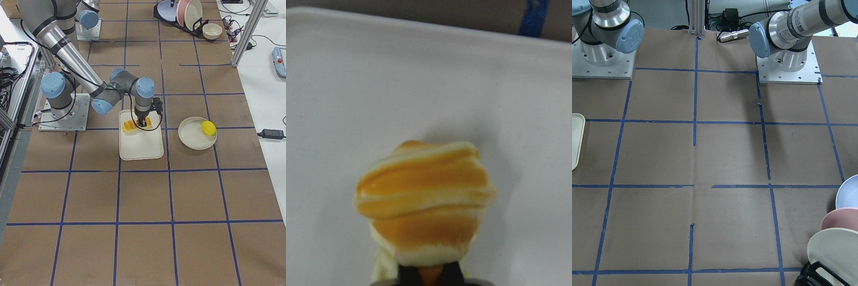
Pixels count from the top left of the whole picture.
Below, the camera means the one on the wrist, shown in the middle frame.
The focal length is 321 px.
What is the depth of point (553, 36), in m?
0.144
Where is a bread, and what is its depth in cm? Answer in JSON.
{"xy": [424, 202], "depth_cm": 12.5}
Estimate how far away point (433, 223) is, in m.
0.125
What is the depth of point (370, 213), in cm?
12.9
